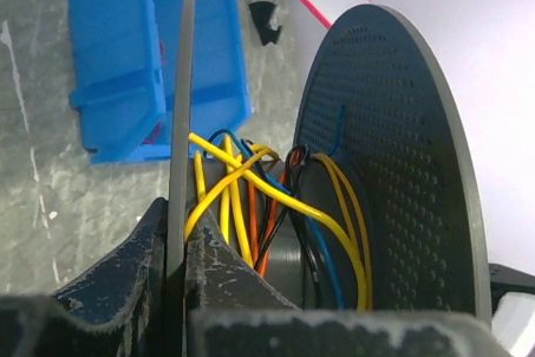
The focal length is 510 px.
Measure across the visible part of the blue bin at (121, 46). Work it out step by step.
Physical span: about 17.7 cm
Edge pixels: (70, 30), (238, 11)
Span in the image = sqrt((238 - 70)^2 + (30 - 11)^2) = 169 px
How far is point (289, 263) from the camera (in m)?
0.173
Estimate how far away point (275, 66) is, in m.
0.857
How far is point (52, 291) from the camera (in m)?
0.452
